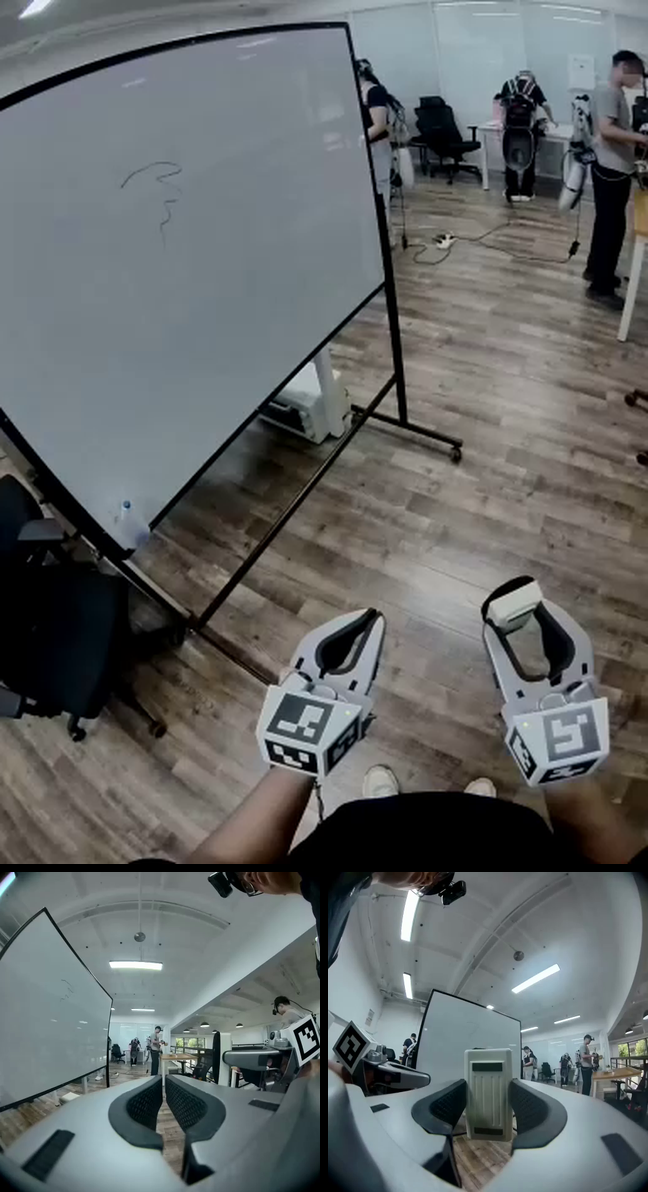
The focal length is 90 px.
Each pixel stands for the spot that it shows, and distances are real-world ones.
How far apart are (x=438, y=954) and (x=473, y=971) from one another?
99.9 centimetres

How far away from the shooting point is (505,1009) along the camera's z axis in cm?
464.8

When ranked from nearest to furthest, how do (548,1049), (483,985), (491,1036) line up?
1. (491,1036)
2. (483,985)
3. (548,1049)

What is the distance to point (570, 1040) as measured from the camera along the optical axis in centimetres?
390.0

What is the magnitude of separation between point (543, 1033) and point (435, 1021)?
5.828m

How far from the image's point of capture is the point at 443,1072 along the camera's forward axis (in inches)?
28.06

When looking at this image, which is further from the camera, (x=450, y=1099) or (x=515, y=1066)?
(x=515, y=1066)

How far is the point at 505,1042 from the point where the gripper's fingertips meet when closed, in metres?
1.071

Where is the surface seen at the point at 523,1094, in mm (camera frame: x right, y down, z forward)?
(31, 55, 71)

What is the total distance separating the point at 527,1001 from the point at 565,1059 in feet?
9.763

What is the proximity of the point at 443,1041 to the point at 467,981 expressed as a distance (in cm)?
256.6

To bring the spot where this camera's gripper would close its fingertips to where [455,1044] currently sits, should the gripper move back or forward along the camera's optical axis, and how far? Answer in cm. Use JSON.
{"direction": "forward", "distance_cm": 71.1}

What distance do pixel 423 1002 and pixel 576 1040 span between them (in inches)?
287.89

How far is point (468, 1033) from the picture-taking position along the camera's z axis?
2.985 feet

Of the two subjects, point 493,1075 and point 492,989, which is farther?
point 492,989

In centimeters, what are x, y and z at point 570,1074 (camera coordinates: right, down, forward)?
(373.4, 193.4, 319.9)

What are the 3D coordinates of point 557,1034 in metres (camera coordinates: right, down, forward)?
(3.842, 0.160, 4.523)

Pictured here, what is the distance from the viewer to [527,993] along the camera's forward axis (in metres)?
3.334

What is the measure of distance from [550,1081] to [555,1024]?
10.214 ft

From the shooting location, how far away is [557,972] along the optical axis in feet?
7.120

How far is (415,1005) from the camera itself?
3598 millimetres

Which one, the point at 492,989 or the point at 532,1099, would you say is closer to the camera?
the point at 532,1099

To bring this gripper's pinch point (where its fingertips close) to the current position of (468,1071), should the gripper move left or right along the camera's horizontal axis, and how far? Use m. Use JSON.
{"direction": "left", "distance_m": 0.020}

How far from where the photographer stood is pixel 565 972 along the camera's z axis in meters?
2.095

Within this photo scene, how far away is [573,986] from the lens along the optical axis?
2.511 m

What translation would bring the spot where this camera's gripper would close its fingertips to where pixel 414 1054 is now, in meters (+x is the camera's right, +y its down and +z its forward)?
(-0.558, 0.120, 0.505)

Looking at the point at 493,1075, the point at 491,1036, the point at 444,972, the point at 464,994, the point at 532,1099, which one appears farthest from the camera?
the point at 464,994
